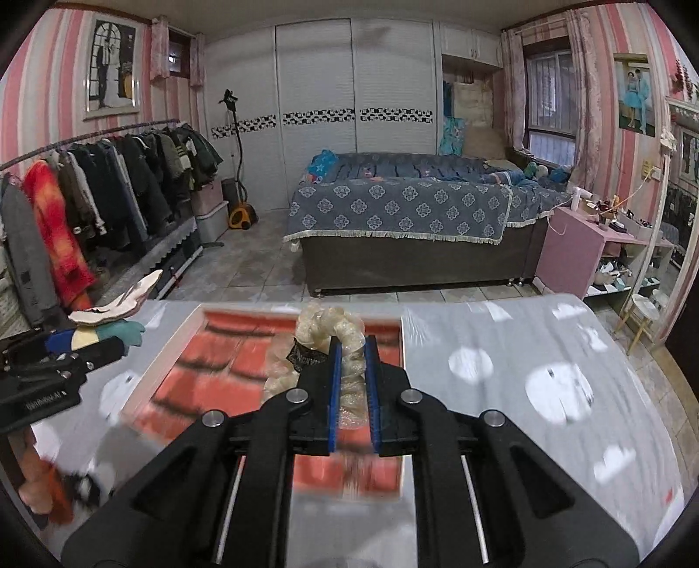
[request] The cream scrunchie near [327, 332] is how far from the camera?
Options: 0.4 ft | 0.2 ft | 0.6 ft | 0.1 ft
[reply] 0.4 ft
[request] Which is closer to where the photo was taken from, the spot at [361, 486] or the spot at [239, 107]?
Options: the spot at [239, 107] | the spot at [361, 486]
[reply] the spot at [361, 486]
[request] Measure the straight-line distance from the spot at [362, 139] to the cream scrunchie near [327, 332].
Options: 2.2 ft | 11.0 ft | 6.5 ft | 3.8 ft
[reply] 11.0 ft
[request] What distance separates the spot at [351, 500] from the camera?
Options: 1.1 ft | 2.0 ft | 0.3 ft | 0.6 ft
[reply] 0.6 ft
